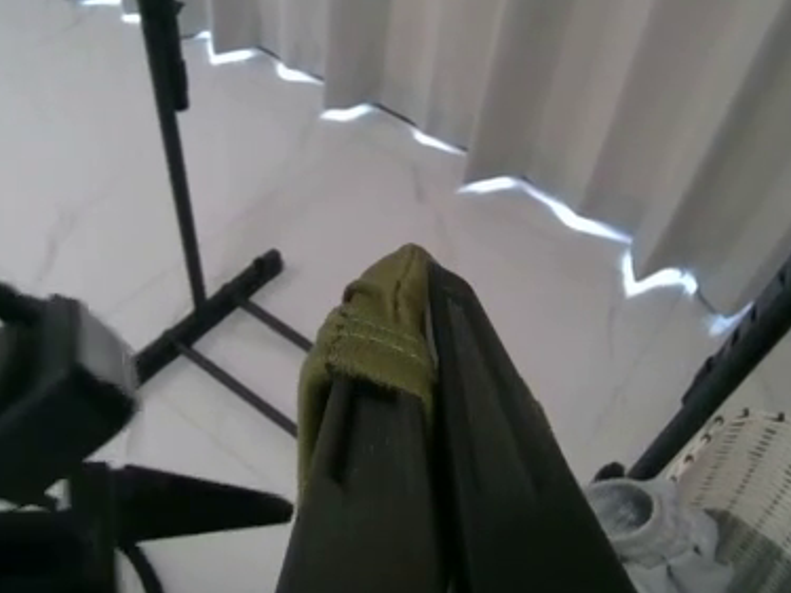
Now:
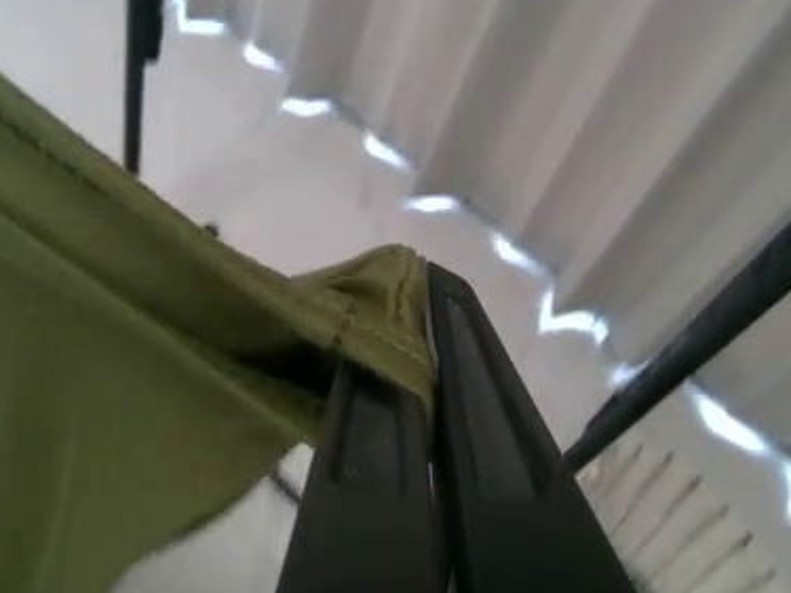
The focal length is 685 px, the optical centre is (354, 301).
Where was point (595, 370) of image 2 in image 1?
[692, 326]
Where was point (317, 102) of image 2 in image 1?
[356, 107]
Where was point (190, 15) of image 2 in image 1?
[218, 49]
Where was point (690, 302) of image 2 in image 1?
[782, 239]
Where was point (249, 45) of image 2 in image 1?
[281, 65]
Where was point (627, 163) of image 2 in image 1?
[685, 106]
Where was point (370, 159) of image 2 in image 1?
[421, 152]
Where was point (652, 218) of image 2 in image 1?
[723, 158]
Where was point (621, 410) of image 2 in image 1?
[719, 374]
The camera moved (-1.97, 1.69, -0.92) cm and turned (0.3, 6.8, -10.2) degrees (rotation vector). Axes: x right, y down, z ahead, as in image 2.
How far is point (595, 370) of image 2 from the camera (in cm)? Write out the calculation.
In image 1: (692, 326)
Lens distortion: small
With the camera's turn undone = (692, 326) rotated by (-0.3, -6.8, 10.2) degrees = (587, 378)
Parallax in x = 587 - 595 = -8 px, too small to triangulate
Estimated depth ≈ 139.0 cm
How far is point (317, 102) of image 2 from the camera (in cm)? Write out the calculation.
In image 1: (356, 107)
Lens distortion: small
With the camera's turn undone = (356, 107) rotated by (-0.3, -6.8, 10.2) degrees = (309, 106)
Parallax in x = 309 - 317 = -8 px, too small to triangulate
Estimated depth ≈ 167.8 cm
